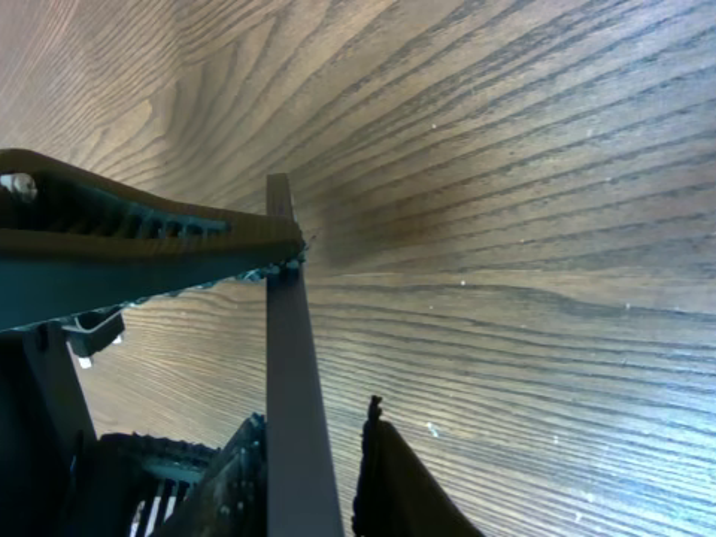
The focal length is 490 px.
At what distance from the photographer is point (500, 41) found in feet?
0.506

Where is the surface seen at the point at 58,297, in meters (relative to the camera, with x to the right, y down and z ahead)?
(-0.052, 0.005, 0.081)

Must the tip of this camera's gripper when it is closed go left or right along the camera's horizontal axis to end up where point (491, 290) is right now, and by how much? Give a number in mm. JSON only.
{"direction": "right", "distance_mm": 54}

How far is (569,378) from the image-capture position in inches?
6.70

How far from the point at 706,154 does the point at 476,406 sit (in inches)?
4.64

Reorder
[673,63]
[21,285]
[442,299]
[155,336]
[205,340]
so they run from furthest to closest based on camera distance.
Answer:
[155,336], [205,340], [442,299], [673,63], [21,285]

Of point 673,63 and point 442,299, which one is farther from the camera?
point 442,299

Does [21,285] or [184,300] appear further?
[184,300]

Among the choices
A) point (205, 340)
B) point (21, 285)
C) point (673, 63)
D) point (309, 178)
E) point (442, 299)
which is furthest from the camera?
point (205, 340)

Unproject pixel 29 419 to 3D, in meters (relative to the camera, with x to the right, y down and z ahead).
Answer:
(-0.090, 0.042, 0.127)

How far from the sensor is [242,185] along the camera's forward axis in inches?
10.22

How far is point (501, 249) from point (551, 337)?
0.034 meters

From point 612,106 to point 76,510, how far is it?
0.632 ft

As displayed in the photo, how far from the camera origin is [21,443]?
4.86 inches

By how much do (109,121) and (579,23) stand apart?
1.050ft

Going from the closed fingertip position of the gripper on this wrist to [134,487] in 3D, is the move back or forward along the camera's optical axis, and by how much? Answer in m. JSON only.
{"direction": "forward", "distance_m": 0.053}

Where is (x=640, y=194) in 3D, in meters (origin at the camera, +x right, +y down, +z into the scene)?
(0.080, -0.021, 0.141)

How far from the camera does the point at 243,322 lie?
11.68 inches

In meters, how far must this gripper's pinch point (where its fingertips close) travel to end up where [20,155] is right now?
0.096

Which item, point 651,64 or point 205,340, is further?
point 205,340

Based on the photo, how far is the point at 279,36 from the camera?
21.3 centimetres

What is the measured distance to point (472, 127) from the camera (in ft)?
0.550

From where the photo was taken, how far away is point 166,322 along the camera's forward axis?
37.0 centimetres

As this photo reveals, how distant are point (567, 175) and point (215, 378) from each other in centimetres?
27.4

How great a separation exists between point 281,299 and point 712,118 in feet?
0.384

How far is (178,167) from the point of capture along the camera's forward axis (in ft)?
0.976

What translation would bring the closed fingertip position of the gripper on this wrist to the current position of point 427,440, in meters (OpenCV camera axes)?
(0.037, 0.044, 0.127)
